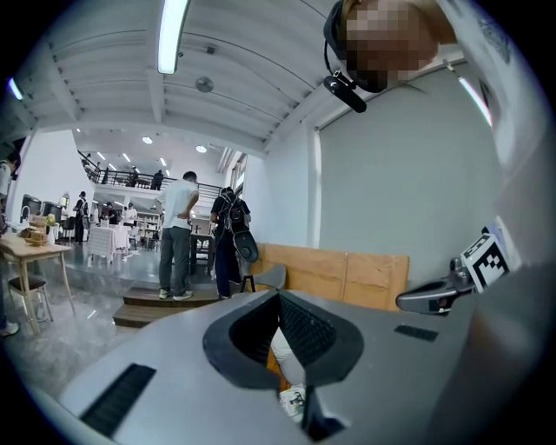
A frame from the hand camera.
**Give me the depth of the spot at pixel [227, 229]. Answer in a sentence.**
By my estimate, the spot at pixel [227, 229] is 1.61 meters from the camera.

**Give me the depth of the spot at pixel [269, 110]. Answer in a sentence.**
By my estimate, the spot at pixel [269, 110] is 1.62 meters from the camera.

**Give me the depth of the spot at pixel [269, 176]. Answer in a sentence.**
By my estimate, the spot at pixel [269, 176] is 2.16 meters from the camera.

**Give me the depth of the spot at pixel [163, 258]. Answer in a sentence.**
By my estimate, the spot at pixel [163, 258] is 1.34 meters from the camera.

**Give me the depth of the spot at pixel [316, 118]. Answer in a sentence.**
By my estimate, the spot at pixel [316, 118] is 1.42 meters from the camera.

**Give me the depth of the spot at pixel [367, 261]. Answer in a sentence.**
By my estimate, the spot at pixel [367, 261] is 0.75 meters from the camera.

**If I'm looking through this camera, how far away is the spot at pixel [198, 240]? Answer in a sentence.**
Along the camera's viewing axis, the spot at pixel [198, 240] is 2.52 meters out.

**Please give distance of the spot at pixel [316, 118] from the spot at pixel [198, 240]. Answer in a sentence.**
From the spot at pixel [316, 118] to the spot at pixel [198, 240] it is 3.00 meters.

